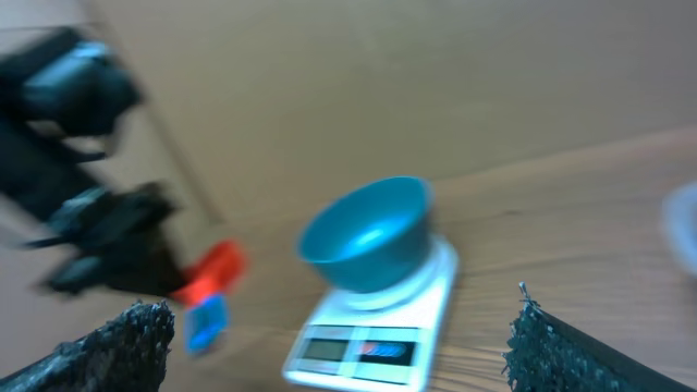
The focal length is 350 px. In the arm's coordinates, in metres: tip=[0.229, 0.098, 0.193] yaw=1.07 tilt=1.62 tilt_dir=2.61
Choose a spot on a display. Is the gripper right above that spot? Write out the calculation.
Display: pixel (325, 348)
Going straight down, the gripper lands: below the image
Error right in the image ~ -0.113 m
Error up in the image ~ 0.211 m
Image right, in the arm's axes = (cos(yaw), sin(yaw)) = (cos(1.07), sin(1.07)) = (0.480, 0.877)
Image up, in the arm's axes = (-sin(yaw), cos(yaw)) = (-0.877, 0.480)
Move = error right * image right + error up * image up = -0.113 * (0.480, 0.877) + 0.211 * (-0.877, 0.480) = (-0.239, 0.002) m
Goal = tip + move = (0.229, 0.098) + (-0.239, 0.002) = (-0.010, 0.100) m
Length of the move = sqrt((-0.239)**2 + 0.002**2) = 0.239 m
Lined up (within 0.02 m)? 0.239 >= 0.02, so no
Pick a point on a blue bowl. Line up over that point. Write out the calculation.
Blue bowl: pixel (350, 234)
Going straight down, the gripper lands: below the image
Error right in the image ~ -0.063 m
Error up in the image ~ 0.354 m
Image right, in the arm's axes = (cos(yaw), sin(yaw)) = (cos(1.07), sin(1.07)) = (0.480, 0.877)
Image up, in the arm's axes = (-sin(yaw), cos(yaw)) = (-0.877, 0.480)
Move = error right * image right + error up * image up = -0.063 * (0.480, 0.877) + 0.354 * (-0.877, 0.480) = (-0.341, 0.115) m
Goal = tip + move = (0.229, 0.098) + (-0.341, 0.115) = (-0.112, 0.213) m
Length of the move = sqrt((-0.341)**2 + 0.115**2) = 0.360 m
Lined up to begin with (within 0.02 m)? 0.360 >= 0.02, so no
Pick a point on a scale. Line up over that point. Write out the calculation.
Scale: pixel (364, 347)
Going straight down, the gripper lands: below the image
Error right in the image ~ -0.068 m
Error up in the image ~ 0.192 m
Image right, in the arm's axes = (cos(yaw), sin(yaw)) = (cos(1.07), sin(1.07)) = (0.480, 0.877)
Image up, in the arm's axes = (-sin(yaw), cos(yaw)) = (-0.877, 0.480)
Move = error right * image right + error up * image up = -0.068 * (0.480, 0.877) + 0.192 * (-0.877, 0.480) = (-0.201, 0.033) m
Goal = tip + move = (0.229, 0.098) + (-0.201, 0.033) = (0.028, 0.131) m
Length of the move = sqrt((-0.201)**2 + 0.033**2) = 0.204 m
Lined up to begin with (within 0.02 m)? 0.204 >= 0.02, so no
